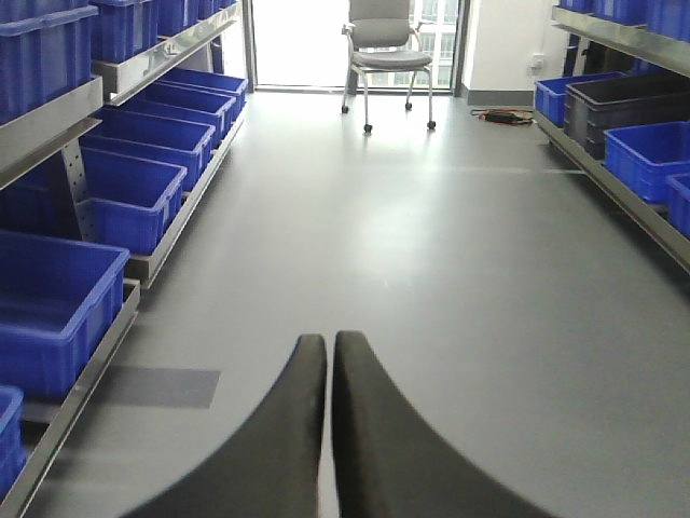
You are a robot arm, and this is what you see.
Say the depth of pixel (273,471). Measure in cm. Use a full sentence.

The distance from the camera to pixel (273,471) is 7 centimeters.

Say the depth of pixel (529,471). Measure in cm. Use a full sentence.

The distance from the camera to pixel (529,471) is 119 centimeters.

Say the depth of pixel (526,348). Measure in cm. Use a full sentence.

The distance from the camera to pixel (526,348) is 156 centimeters.

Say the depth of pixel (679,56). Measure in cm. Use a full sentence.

The distance from the camera to pixel (679,56) is 173 centimeters.

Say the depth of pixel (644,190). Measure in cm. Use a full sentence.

The distance from the camera to pixel (644,190) is 193 centimeters.

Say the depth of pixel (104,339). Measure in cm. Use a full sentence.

The distance from the camera to pixel (104,339) is 125 centimeters.

